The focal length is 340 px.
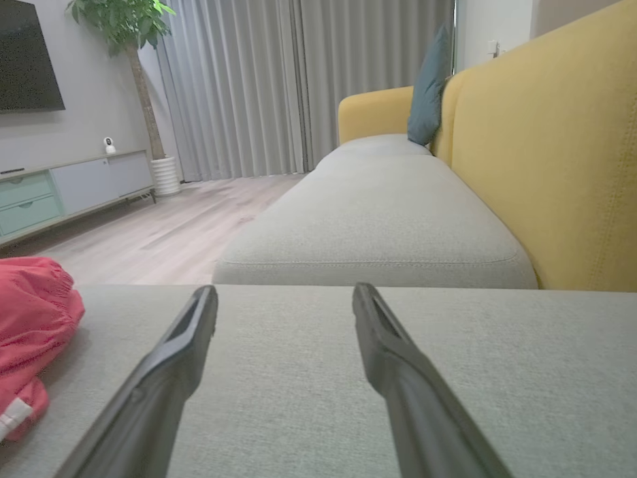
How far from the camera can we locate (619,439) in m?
0.18

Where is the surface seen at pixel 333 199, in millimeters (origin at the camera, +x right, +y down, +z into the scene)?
(33, -94, 827)

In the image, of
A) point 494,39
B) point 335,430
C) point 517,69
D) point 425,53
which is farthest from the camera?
point 425,53

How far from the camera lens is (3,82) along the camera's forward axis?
1.99m

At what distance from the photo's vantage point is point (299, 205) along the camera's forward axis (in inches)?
32.15

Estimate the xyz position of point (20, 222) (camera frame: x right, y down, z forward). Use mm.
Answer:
(-1790, -111, 1824)

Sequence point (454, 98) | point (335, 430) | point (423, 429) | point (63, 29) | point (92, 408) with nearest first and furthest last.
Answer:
point (423, 429)
point (335, 430)
point (92, 408)
point (454, 98)
point (63, 29)

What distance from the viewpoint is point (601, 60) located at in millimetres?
447

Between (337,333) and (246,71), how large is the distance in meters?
3.83

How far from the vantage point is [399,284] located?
1.793 feet

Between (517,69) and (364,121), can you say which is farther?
(364,121)

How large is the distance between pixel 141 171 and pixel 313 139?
69.60 inches

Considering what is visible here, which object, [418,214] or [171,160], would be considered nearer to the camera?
[418,214]

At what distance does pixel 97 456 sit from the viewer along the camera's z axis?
5.3 centimetres

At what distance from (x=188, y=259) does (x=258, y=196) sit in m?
1.33

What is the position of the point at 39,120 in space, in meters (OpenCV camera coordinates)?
(-2.067, -0.889, 2.313)

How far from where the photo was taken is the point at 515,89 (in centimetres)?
74.1

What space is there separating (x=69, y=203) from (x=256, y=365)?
2524 millimetres

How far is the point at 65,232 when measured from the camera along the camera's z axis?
2360mm

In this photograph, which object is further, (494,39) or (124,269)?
(494,39)

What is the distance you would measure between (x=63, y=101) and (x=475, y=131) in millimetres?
2988

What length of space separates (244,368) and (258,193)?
2.77 metres

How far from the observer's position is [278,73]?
3.52 m
